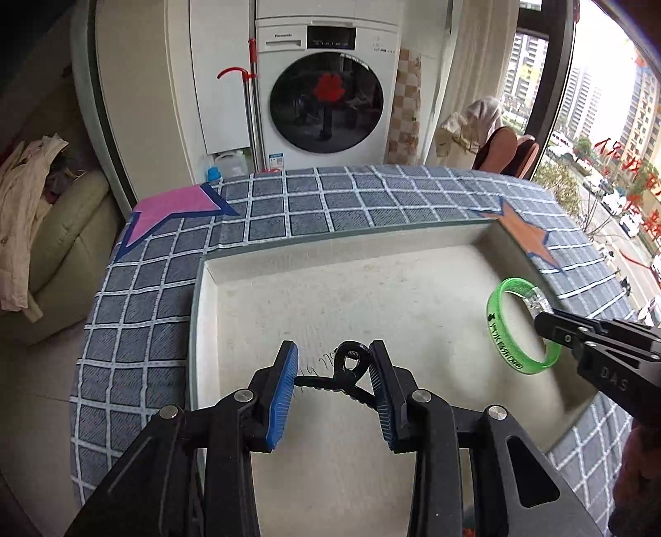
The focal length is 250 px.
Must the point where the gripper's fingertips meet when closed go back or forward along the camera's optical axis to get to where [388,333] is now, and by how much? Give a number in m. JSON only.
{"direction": "forward", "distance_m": 0.048}

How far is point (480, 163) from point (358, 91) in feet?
1.922

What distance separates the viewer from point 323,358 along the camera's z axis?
0.545 ft

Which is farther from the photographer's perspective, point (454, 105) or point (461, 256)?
point (454, 105)

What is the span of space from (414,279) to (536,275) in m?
0.126

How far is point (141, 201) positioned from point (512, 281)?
1.484 ft

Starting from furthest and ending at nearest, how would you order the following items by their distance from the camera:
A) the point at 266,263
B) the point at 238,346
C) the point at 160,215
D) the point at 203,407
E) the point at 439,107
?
the point at 439,107 → the point at 160,215 → the point at 266,263 → the point at 238,346 → the point at 203,407

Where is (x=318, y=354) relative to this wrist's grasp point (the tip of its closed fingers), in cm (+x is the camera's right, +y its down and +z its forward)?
(-1.0, 1.4, 3.7)

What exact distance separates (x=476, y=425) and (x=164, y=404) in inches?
7.33

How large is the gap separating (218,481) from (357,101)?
3.905ft

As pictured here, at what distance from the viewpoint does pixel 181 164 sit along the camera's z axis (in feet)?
2.271

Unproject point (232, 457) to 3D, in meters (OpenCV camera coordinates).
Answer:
(-0.025, 0.043, 0.049)

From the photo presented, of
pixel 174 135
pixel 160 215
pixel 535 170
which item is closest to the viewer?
pixel 160 215

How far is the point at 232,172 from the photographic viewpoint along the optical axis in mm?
1025

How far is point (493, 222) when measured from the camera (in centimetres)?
22.9

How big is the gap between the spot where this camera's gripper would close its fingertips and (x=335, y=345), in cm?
4.2

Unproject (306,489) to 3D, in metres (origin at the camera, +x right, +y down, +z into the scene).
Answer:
(-0.016, 0.120, 0.112)

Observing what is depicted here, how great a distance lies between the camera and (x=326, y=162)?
1118mm

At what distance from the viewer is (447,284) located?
0.210 meters

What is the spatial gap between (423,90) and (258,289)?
1.344 meters

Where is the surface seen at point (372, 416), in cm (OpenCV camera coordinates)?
(2.4, 8.3, 14.2)

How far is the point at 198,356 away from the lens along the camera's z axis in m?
0.134

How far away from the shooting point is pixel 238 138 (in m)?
0.937

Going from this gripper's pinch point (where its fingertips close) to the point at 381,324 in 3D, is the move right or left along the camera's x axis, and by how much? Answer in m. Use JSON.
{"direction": "right", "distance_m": 0.036}

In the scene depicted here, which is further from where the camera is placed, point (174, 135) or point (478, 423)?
point (174, 135)

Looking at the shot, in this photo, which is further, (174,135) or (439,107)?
(439,107)

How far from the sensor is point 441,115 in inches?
35.55
